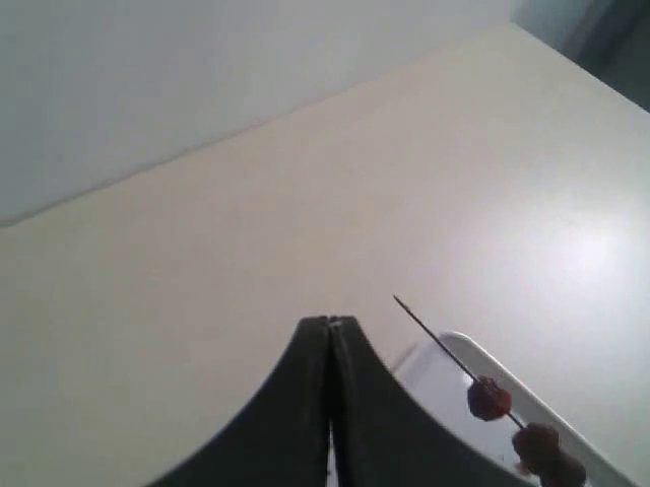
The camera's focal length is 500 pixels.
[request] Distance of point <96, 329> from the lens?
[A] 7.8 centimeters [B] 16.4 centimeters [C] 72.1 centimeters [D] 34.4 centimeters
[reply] D
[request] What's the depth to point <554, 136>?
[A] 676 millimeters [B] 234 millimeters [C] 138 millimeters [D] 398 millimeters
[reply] A
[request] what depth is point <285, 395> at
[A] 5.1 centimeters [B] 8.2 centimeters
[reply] B
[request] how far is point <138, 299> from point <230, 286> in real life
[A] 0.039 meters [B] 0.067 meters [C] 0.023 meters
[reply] B
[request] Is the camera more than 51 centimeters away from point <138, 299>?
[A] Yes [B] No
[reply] B
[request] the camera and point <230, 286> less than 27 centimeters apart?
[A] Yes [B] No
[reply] B
